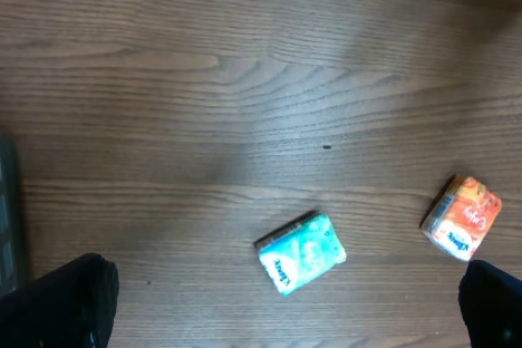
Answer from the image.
**Question:** Need the orange packet at (460, 219)'s length. Round it. Spell it out.
**Answer:** three inches

**Question:** the teal packet at (301, 251) how wide
Round it. Spell it out.
**Answer:** three inches

**Question:** For a two-finger grasp, how wide is the orange packet at (460, 219)? Round it. Spell it out.
**Answer:** two inches

